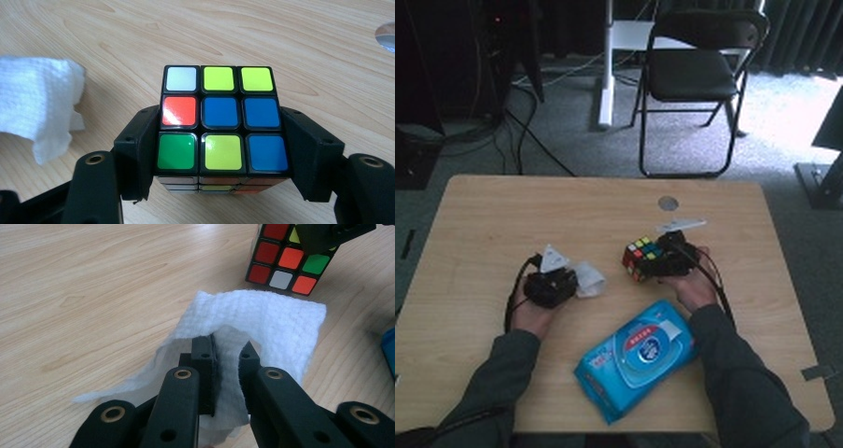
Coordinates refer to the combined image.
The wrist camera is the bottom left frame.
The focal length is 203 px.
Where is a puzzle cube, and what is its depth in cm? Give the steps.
Pixel: (291, 264)
Endpoints: (252, 248), (326, 266)
Apparent size = √((326 − 252)² + (266 − 248)²) = 76 px
Actual size ≈ 5.7 cm
Distance = focal length × actual size ÷ apparent size = 203 × 5.7 ÷ 76 = 15.2 cm
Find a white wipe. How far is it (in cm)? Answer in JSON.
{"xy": [260, 324], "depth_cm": 8.6}
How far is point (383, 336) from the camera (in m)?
0.173
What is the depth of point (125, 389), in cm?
12.2
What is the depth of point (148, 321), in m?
0.173
